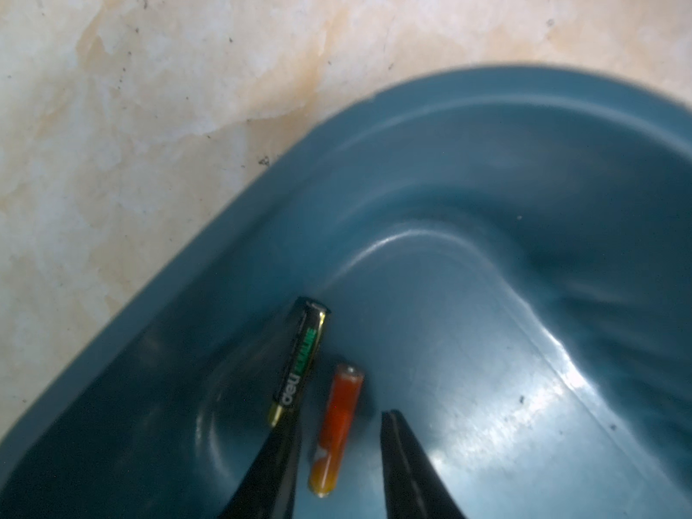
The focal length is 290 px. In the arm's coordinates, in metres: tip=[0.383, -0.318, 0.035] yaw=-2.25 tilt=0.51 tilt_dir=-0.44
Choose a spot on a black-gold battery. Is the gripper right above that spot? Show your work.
Black-gold battery: pixel (310, 328)
Going straight down, the gripper lands at: (352, 409)
Gap right in the picture ≈ -0.013 m
Gap up in the picture ≈ 0.028 m
Picture right, in the arm's axes = (cos(yaw), sin(yaw)) = (cos(-2.25), sin(-2.25)) = (-0.628, -0.778)
Picture up, in the arm's axes = (-sin(yaw), cos(yaw)) = (0.778, -0.628)
Move = gap right · picture right + gap up · picture up = -0.013 · (-0.628, -0.778) + 0.028 · (0.778, -0.628) = (0.030, -0.007) m
New position = tip + move = (0.383, -0.318) + (0.030, -0.007) = (0.413, -0.325) m
Distance to move = √(0.030² + (-0.007)²) = 0.031 m
Lined up (within 0.02 m)? 0.031 ≥ 0.02, so no
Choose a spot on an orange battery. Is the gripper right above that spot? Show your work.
Orange battery: pixel (347, 381)
Going straight down, the gripper lands at: (352, 409)
Gap right in the picture ≈ -0.001 m
Gap up in the picture ≈ 0.009 m
Picture right, in the arm's axes = (cos(yaw), sin(yaw)) = (cos(-2.25), sin(-2.25)) = (-0.628, -0.778)
Picture up, in the arm's axes = (-sin(yaw), cos(yaw)) = (0.778, -0.628)
Move = gap right · picture right + gap up · picture up = -0.001 · (-0.628, -0.778) + 0.009 · (0.778, -0.628) = (0.008, -0.005) m
New position = tip + move = (0.383, -0.318) + (0.008, -0.005) = (0.391, -0.323) m
Distance to move = √(0.008² + (-0.005)²) = 0.009 m
Lined up (within 0.02 m)? 0.009 < 0.02, so yes
